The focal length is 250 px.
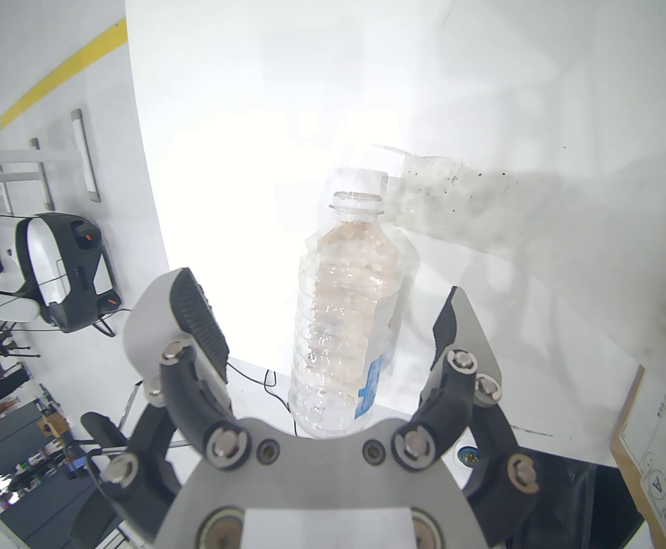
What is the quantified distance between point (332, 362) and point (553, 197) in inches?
6.03

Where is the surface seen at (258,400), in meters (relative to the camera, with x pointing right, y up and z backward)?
(-0.352, -0.657, -1.314)

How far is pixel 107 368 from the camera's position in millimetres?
1948

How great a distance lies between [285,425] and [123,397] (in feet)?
5.549

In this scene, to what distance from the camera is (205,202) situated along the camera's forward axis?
23.0 cm

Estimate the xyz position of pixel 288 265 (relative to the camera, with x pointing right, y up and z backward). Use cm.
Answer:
(-3.1, 1.1, -21.5)

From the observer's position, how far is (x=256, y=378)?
1.265m

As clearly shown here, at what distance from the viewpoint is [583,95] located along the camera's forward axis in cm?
10.9

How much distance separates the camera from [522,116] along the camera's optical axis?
0.402ft

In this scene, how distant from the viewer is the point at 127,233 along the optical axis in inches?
51.44

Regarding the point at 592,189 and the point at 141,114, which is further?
the point at 141,114

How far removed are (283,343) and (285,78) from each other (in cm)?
21.9

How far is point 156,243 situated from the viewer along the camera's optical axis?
4.085ft

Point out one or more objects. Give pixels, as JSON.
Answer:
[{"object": "clear plastic water bottle", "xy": [348, 311]}]

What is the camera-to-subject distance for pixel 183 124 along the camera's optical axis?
21.2 cm

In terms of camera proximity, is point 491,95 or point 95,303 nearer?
point 491,95

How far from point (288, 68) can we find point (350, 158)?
0.246ft

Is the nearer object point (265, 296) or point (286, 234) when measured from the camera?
point (286, 234)
